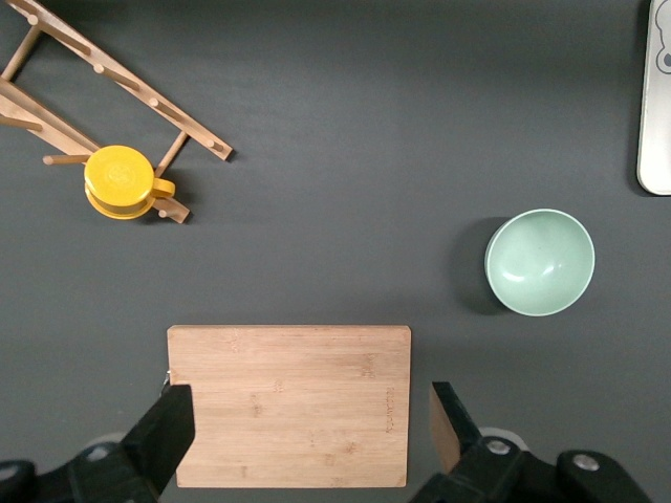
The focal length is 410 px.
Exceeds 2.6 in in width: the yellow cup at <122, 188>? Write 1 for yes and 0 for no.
1
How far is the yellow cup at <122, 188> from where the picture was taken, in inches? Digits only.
17.0
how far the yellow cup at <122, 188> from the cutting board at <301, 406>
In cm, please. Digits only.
36.0
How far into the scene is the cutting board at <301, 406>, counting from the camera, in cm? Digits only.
56.6
